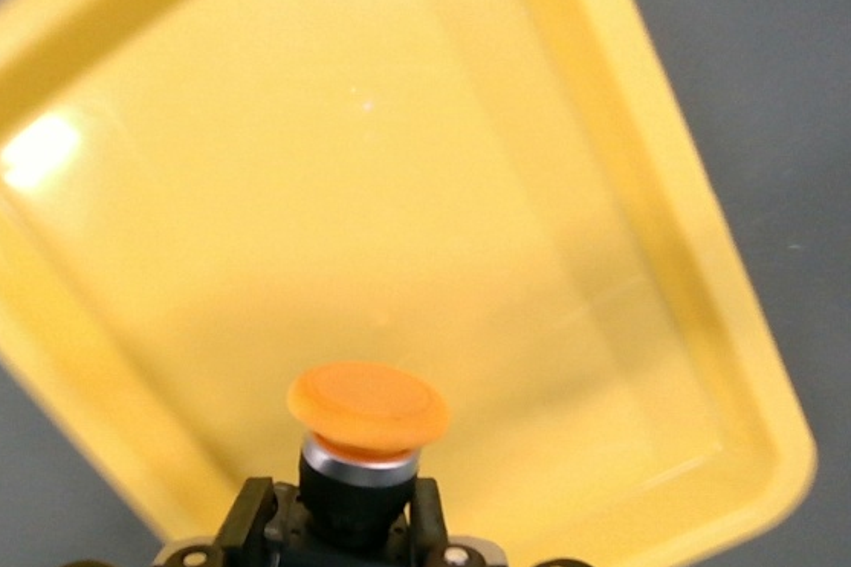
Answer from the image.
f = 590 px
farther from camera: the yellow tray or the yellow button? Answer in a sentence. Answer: Comparing the yellow button and the yellow tray, the more distant object is the yellow tray.
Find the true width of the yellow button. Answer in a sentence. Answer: The true width of the yellow button is 3.7cm.
